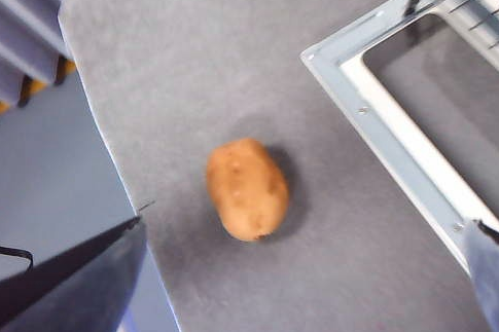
Only counting the approach direction, the tan-orange potato at pixel column 246, row 188 is forward of the fingertip plane by 22.0 cm.
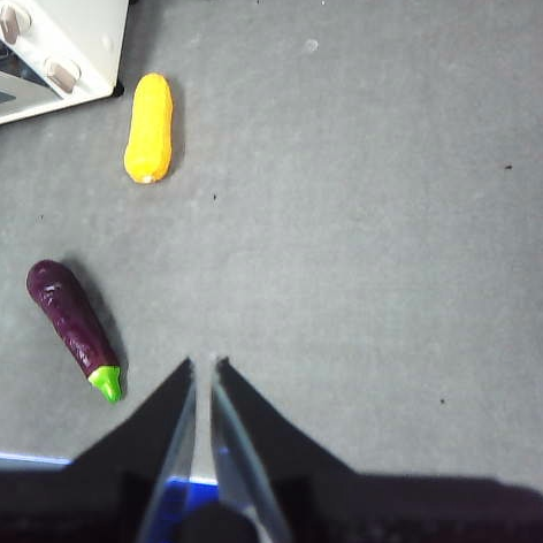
Only counting the approach direction, the yellow corn-like cob at pixel column 150, row 128 is forward of the fingertip plane by 42.4 cm.
